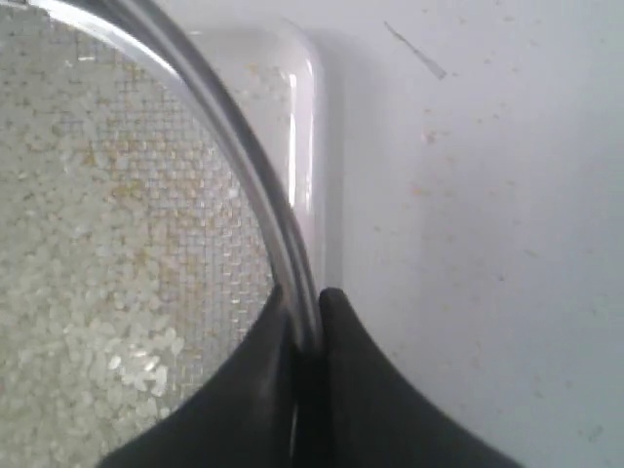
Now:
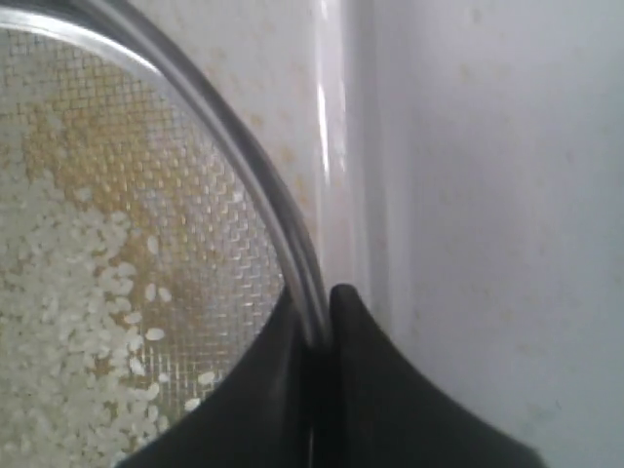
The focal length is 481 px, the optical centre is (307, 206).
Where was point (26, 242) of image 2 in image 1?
[36, 348]
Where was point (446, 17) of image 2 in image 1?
[419, 135]
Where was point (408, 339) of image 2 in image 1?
hidden
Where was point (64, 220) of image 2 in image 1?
[72, 329]
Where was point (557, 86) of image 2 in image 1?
[516, 202]
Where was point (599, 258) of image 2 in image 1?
[554, 360]
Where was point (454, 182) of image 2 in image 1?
[426, 285]
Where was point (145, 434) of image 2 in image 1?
out of view
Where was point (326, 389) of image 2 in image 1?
on the gripper
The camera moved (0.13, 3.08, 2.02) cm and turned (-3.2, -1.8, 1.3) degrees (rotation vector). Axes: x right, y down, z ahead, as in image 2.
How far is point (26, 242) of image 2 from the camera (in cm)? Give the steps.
Same point in image 1: (36, 348)
Lens distortion: small
Corrected for the turn = (36, 348) rotated by (3.2, 1.8, -1.3) degrees = (62, 323)
Parallax in y = 323 - 242 = 81 px
Pixels from centre = 323 - 206 = 117 px
Depth = (focal length × move down - pixels from centre × move ahead) / parallax = (481 × 3.08 - 117 × 2.02) / 81 = (1481.48 - 236.34) / 81 = 1245.14 / 81 = 15.4 cm
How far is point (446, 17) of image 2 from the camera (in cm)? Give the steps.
Same point in image 1: (419, 135)
Lens distortion: small
Corrected for the turn = (419, 135) rotated by (3.2, 1.8, -1.3) degrees = (434, 104)
Parallax in y = 104 - 17 = 87 px
Pixels from centre = 104 - 206 = -102 px
Depth = (focal length × move down - pixels from centre × move ahead) / parallax = (481 × 3.08 - (-102) × 2.02) / 87 = (1481.48 - (-206.04)) / 87 = 1687.52 / 87 = 19.4 cm
